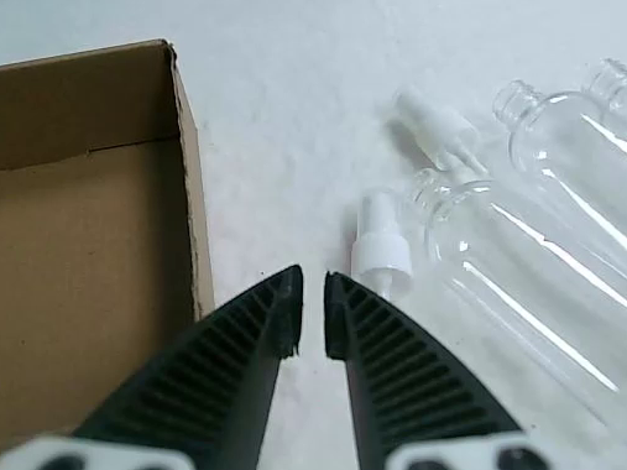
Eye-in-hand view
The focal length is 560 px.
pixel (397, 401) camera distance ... 9.3 cm.
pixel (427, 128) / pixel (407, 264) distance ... 7.4 cm.
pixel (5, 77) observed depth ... 22.9 cm.
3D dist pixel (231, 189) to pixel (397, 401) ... 18.6 cm.
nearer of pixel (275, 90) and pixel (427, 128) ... Pixel (427, 128).
